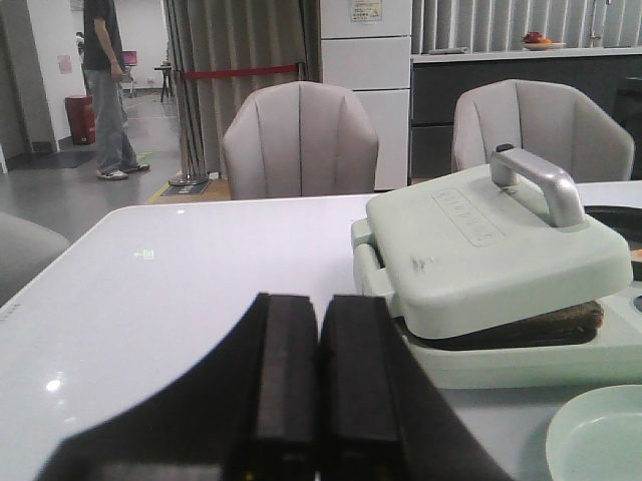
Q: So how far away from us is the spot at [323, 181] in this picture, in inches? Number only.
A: 65
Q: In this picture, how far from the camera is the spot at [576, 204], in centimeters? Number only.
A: 38
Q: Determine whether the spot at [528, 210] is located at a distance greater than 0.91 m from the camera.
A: No.
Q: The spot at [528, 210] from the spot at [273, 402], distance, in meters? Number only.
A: 0.39
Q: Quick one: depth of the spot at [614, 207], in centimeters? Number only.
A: 58
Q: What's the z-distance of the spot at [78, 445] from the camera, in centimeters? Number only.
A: 6
